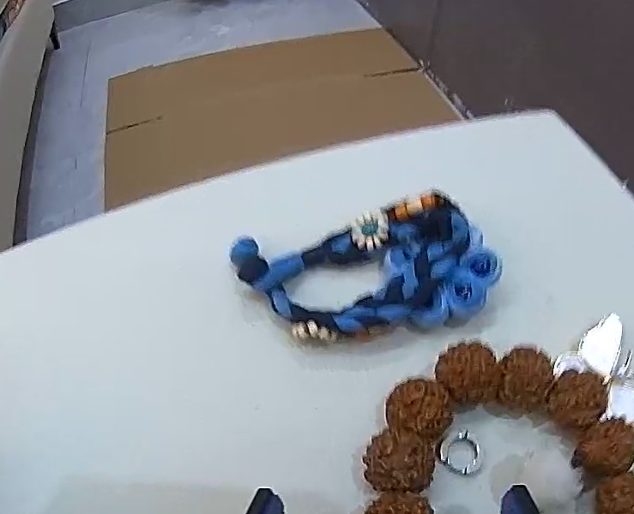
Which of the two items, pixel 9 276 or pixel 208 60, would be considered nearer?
pixel 9 276

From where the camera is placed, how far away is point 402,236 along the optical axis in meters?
0.176

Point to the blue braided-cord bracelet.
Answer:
(372, 278)

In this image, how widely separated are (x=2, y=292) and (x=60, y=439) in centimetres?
7.4

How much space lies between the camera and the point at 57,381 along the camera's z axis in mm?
161

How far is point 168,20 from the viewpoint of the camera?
1.361 m

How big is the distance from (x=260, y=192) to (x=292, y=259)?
0.147ft

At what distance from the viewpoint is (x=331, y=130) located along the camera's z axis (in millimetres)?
973

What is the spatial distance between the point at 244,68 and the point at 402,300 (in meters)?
1.096

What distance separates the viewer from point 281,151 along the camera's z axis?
0.936m

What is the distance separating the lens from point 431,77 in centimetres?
109.8

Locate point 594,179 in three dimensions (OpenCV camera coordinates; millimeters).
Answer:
(124, -41, 216)

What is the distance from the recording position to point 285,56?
117.2 cm

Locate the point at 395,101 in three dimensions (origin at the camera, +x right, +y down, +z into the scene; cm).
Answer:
(15.0, -32.1, 103.8)

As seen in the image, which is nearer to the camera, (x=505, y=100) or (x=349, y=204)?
(x=349, y=204)

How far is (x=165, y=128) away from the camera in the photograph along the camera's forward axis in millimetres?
1003

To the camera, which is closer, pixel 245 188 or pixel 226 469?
pixel 226 469

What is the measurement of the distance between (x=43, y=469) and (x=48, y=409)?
0.021 metres
